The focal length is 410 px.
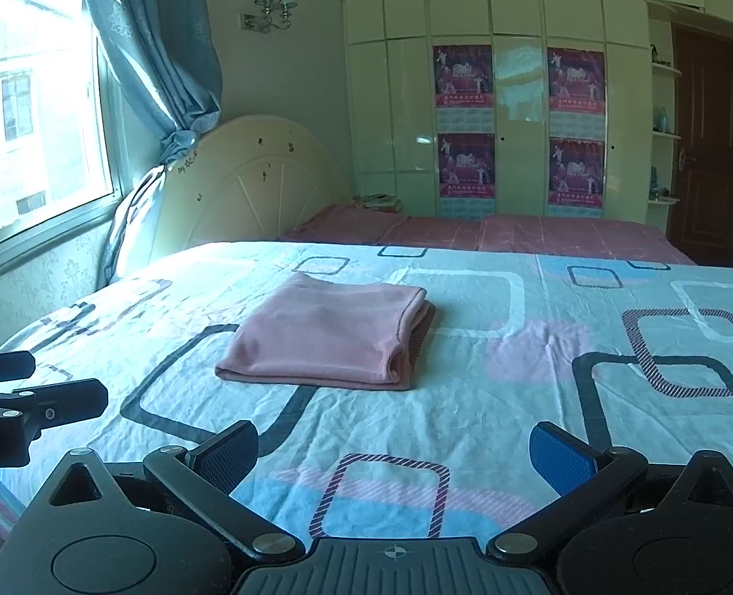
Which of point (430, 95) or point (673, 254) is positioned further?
point (430, 95)

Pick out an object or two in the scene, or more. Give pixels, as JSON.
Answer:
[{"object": "curtained window", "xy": [31, 110]}]

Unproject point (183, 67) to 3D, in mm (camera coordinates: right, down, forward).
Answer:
(-607, -755, 1101)

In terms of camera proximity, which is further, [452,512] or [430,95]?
[430,95]

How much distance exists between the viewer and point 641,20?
5.817 ft

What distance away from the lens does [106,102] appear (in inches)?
40.96

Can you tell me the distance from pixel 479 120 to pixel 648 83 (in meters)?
1.22

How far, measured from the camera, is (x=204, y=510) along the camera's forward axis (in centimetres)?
6.1

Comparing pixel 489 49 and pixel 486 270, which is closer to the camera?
pixel 486 270

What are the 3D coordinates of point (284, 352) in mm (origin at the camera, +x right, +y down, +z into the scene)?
(-106, 70, 518)

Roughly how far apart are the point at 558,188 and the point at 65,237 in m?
2.69

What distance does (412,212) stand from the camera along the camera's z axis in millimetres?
2886

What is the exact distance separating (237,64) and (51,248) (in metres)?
1.13

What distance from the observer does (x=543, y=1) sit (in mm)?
1962

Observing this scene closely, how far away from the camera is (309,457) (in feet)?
1.23

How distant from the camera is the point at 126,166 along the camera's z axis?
114.7 cm

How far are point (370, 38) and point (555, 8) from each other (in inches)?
49.31

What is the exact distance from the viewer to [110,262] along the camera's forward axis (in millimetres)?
1092
